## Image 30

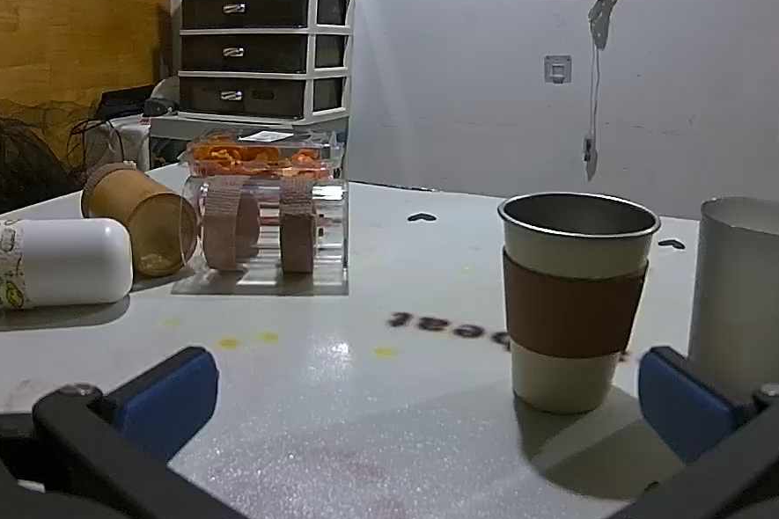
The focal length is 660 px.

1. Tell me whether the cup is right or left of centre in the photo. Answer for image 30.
right
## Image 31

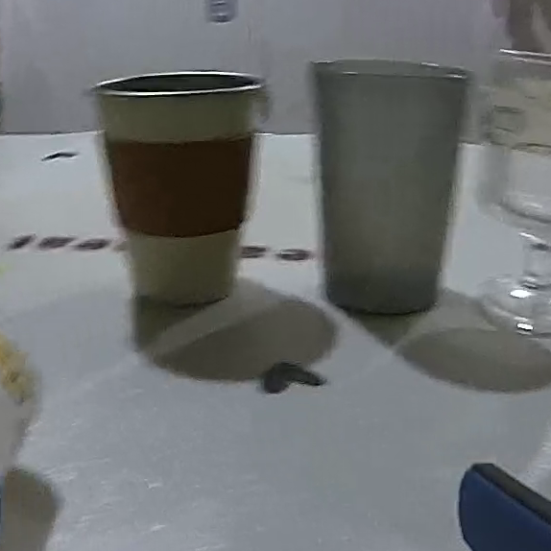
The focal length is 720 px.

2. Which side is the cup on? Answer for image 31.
left
